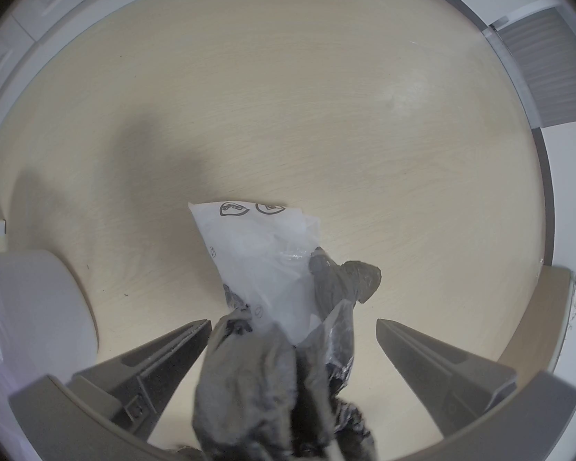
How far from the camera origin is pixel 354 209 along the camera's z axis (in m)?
0.200

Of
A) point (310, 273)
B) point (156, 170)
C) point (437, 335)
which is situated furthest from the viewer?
point (437, 335)

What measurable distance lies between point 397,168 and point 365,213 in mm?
85

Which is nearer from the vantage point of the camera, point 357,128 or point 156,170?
point 156,170

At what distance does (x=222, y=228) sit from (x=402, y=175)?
0.769 feet

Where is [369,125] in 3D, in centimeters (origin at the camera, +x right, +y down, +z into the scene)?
(10.6, -13.8, 20.1)

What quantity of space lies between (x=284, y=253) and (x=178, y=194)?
0.435 ft

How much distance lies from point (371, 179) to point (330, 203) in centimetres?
6.5

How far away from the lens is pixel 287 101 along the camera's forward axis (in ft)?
0.591

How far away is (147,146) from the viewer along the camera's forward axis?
0.153m

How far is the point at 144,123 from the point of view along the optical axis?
5.91 inches

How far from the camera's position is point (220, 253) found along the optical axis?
0.372 ft

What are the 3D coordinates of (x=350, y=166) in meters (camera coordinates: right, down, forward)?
(0.073, -0.075, 0.198)

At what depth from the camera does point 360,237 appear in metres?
0.203

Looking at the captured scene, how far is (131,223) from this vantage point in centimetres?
15.4

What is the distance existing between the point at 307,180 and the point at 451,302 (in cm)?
35.8

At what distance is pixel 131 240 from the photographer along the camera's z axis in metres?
0.155

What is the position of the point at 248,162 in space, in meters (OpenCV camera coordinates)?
(-0.041, -0.069, 0.176)

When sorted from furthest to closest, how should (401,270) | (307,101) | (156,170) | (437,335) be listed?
(437,335) → (401,270) → (307,101) → (156,170)

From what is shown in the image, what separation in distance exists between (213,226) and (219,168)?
8.1 centimetres

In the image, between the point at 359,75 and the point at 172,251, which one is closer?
the point at 172,251

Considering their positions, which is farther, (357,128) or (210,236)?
(357,128)

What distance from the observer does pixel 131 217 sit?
0.505ft
